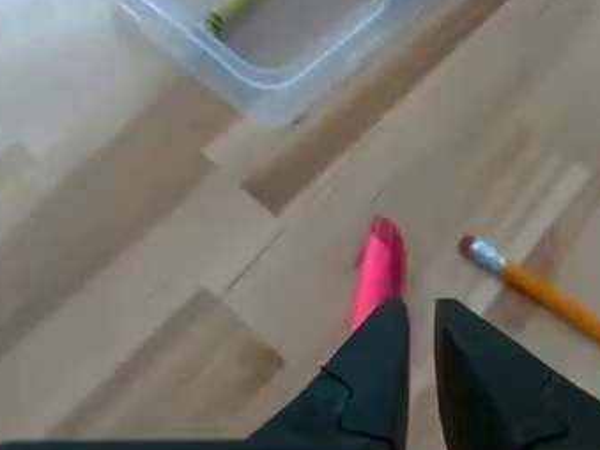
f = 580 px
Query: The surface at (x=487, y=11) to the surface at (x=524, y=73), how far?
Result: Roughly 4.2 cm in a straight line.
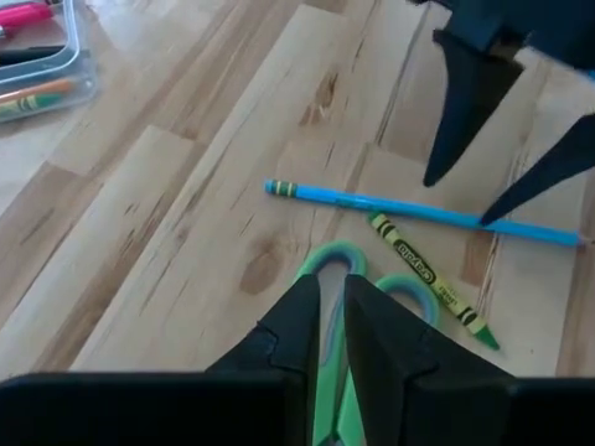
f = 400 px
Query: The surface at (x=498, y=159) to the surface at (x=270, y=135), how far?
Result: Roughly 14.2 cm in a straight line.
